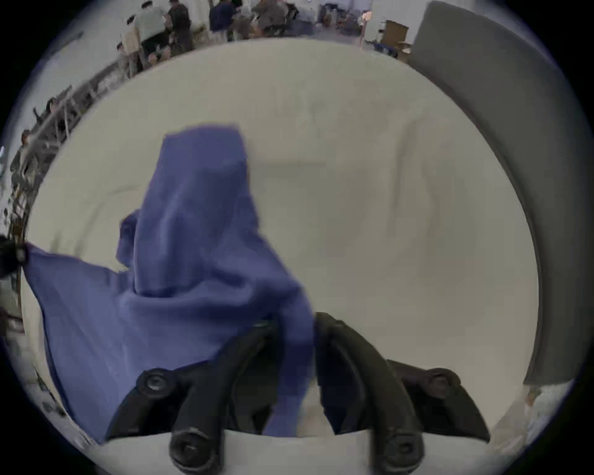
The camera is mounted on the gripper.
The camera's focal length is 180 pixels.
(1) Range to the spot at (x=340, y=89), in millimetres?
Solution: roughly 191 mm
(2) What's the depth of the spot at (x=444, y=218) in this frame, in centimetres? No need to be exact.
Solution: roughly 14 cm
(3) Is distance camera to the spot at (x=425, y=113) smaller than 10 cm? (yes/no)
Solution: no
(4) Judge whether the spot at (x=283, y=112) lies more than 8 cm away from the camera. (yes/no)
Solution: yes
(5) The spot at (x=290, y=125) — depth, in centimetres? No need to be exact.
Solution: roughly 15 cm
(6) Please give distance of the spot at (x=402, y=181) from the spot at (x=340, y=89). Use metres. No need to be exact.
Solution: roughly 0.17 m
